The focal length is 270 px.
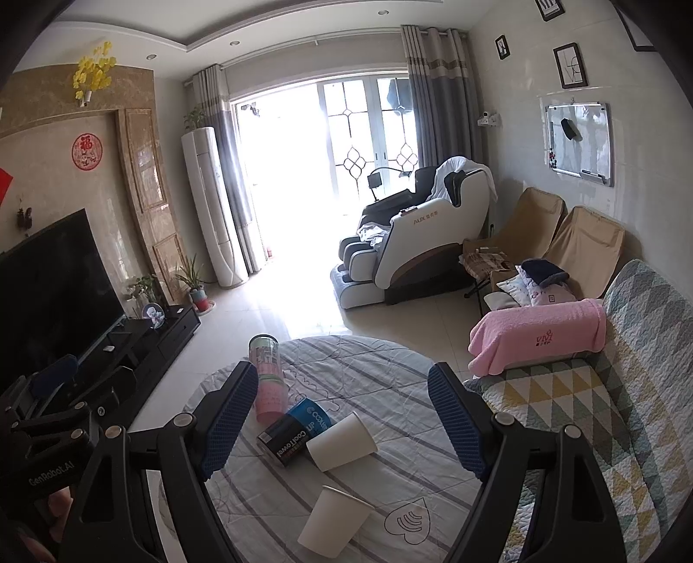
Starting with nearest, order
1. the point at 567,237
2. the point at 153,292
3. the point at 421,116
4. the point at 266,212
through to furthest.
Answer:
the point at 567,237, the point at 153,292, the point at 421,116, the point at 266,212

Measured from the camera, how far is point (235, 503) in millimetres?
289

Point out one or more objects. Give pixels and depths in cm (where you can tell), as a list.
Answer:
- pink towel (537, 338): 75.1 cm
- quilted sofa (607, 416)

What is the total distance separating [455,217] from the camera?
1.73 meters

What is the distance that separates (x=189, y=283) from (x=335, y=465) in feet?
7.99

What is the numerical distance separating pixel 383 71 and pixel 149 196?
2.49 meters

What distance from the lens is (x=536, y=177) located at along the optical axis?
55.54 inches

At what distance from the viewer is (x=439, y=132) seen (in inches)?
82.51

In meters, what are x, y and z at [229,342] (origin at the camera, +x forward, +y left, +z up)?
(1.866, 0.839, -0.341)

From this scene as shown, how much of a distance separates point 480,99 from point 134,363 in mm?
3701

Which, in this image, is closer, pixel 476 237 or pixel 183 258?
pixel 476 237

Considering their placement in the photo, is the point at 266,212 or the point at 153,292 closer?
the point at 153,292

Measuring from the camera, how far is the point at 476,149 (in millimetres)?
2133

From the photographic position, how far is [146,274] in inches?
72.49

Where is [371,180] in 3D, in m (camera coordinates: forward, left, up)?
(2.107, -0.253, 0.988)

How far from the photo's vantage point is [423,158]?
2261 mm

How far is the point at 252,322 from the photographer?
2.07 m

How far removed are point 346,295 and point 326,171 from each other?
1576 millimetres
